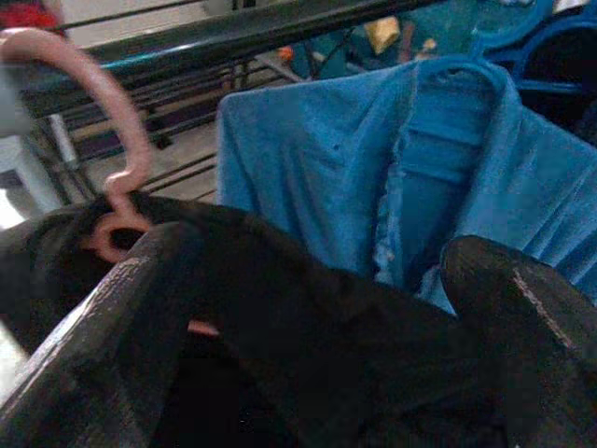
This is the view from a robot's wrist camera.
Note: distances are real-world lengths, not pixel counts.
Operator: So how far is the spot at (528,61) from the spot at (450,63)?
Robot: The distance of the spot at (528,61) from the spot at (450,63) is about 0.134 meters.
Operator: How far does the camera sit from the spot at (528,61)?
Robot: In camera coordinates, the spot at (528,61) has a depth of 0.344 meters.
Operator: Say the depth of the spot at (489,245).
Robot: The z-distance from the camera to the spot at (489,245) is 0.088 meters.
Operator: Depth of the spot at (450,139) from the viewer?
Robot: The range from the camera to the spot at (450,139) is 0.300 meters.
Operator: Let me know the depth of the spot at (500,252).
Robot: The camera depth at the spot at (500,252) is 0.082 meters.
